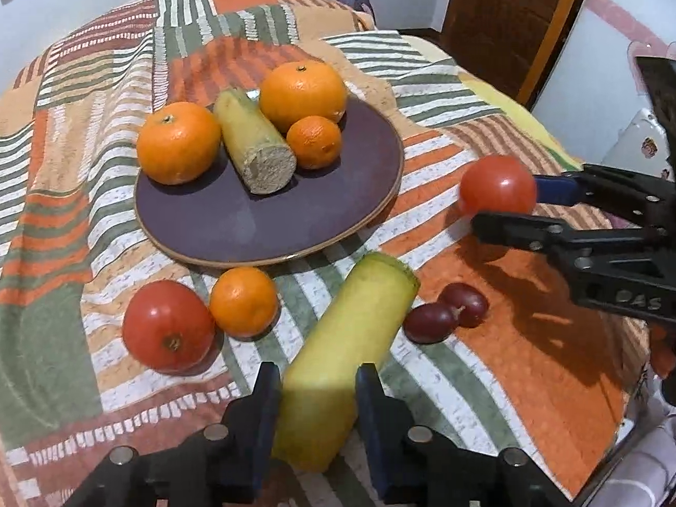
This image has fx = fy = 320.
From the image, the width of the small orange is estimated at 3.3 cm.
The z-distance from the camera to the small mandarin is 18.6 cm.
The yellow cane stalk appears at a camera distance of 13.8 cm.
distance from the small mandarin @ (x=314, y=142) to the yellow cane stalk @ (x=350, y=321) is roughly 11.8 cm
Taking depth into account, the small orange @ (x=242, y=301) and the purple plate @ (x=241, y=222) are 6.9 cm apart.
